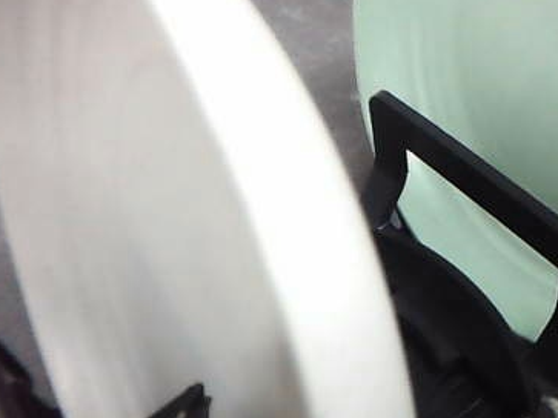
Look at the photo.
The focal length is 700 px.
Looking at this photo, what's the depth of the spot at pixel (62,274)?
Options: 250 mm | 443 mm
250 mm
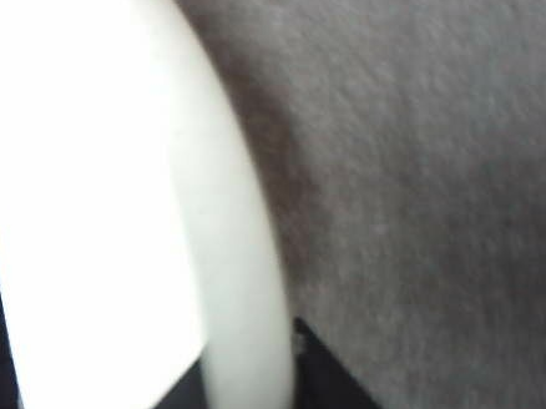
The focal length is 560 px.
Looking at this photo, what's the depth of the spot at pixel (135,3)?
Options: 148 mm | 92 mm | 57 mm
92 mm
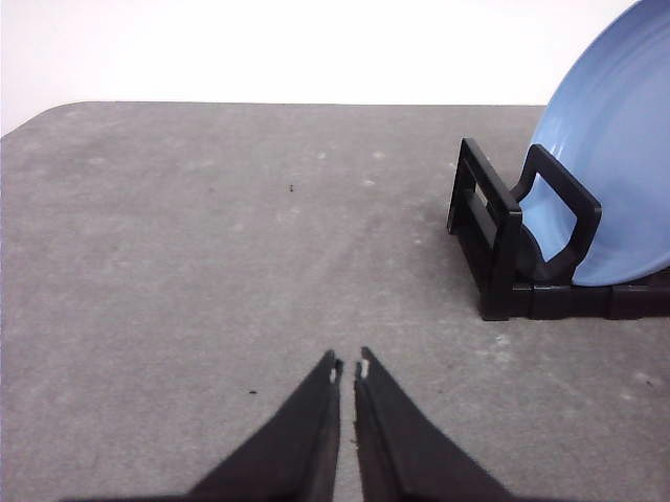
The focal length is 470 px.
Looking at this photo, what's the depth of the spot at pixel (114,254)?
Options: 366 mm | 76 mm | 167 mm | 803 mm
366 mm
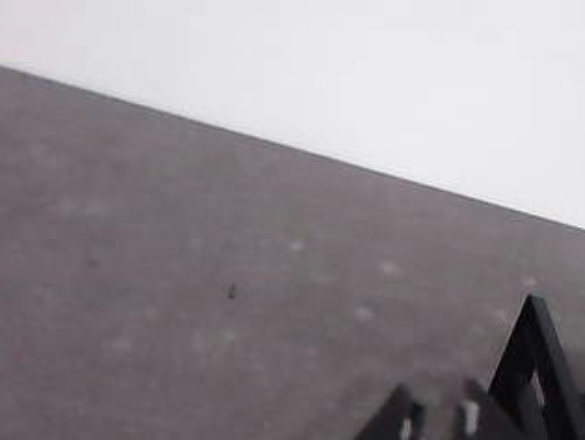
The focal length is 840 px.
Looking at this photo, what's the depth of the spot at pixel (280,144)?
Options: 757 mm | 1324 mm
757 mm
